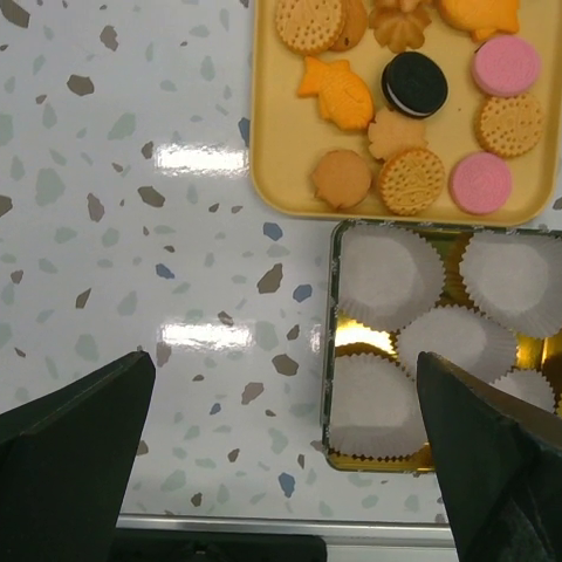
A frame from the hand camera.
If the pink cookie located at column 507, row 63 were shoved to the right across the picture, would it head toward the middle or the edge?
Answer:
the edge
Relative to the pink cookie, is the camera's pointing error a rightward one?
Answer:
no
